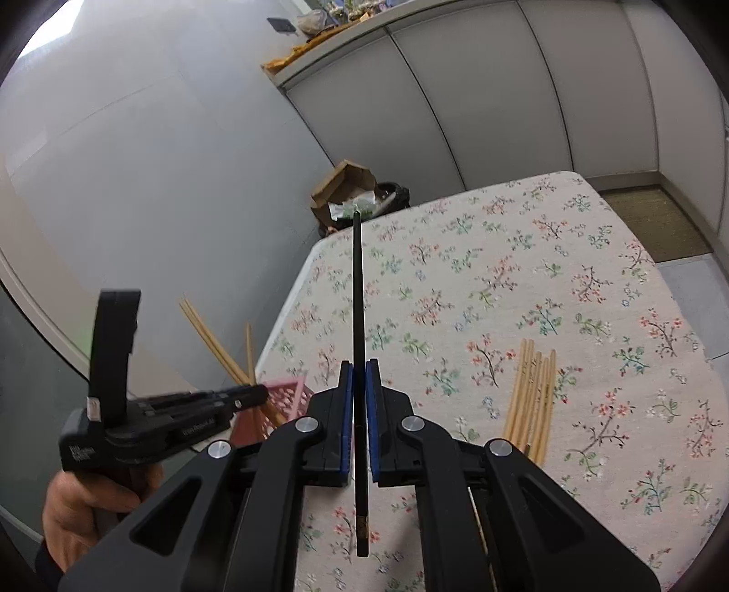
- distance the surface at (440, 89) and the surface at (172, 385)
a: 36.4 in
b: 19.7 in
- a
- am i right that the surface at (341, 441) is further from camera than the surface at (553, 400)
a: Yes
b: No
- b
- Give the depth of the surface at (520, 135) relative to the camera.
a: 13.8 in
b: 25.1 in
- b
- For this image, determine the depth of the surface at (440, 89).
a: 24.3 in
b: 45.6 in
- a
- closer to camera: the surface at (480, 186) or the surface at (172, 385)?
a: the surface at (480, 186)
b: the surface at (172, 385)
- b
